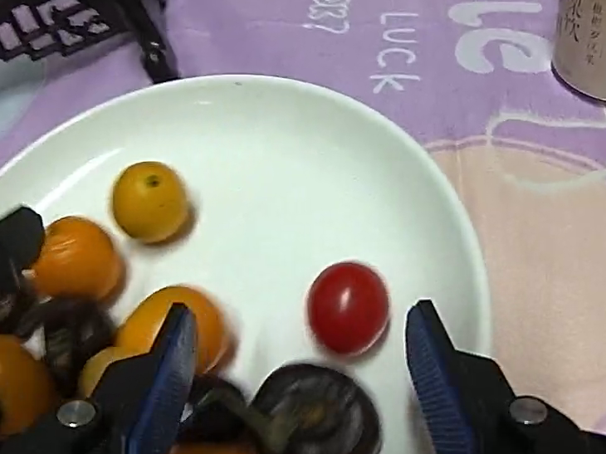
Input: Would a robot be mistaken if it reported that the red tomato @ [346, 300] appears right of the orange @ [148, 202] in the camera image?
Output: no
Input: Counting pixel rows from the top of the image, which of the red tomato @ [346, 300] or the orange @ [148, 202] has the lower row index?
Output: the orange
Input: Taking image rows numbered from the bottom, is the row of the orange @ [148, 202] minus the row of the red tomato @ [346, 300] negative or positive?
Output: positive
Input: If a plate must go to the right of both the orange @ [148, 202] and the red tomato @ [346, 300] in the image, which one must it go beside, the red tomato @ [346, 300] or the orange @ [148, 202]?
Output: the red tomato
